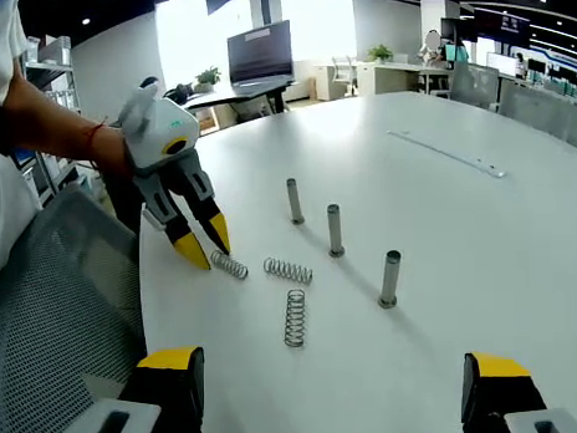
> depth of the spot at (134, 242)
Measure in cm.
around 38.8 cm
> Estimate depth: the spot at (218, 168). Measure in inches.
around 21.4 in
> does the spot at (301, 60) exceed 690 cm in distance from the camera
no
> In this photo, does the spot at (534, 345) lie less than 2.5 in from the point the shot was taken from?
no
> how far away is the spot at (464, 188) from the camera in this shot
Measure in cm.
around 34.5 cm
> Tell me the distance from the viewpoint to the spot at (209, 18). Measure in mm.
around 3191 mm
